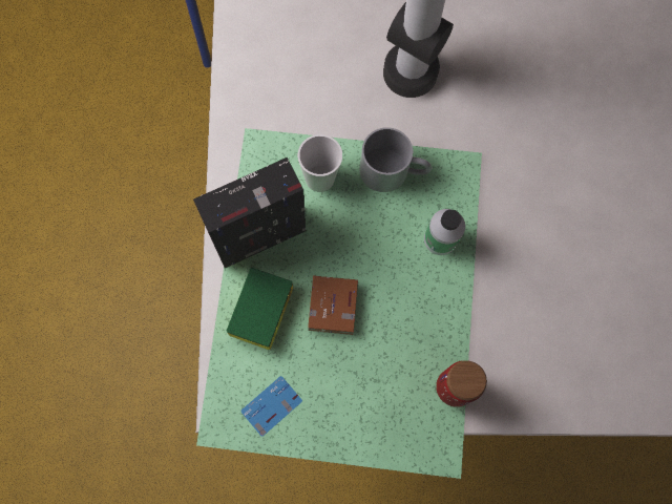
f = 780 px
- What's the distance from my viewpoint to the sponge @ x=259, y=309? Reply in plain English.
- 125 centimetres from the camera.
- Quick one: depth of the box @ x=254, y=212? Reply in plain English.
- Looks like 112 centimetres.
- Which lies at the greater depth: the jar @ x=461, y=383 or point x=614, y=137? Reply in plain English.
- Point x=614, y=137 is further away.
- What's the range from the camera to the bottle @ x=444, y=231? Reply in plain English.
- Close to 123 centimetres.
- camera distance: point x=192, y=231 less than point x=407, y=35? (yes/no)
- no
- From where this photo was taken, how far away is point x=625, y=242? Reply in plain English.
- Close to 134 centimetres.
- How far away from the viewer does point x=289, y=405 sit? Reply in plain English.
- Depth: 125 centimetres.
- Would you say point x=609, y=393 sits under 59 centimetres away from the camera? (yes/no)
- no
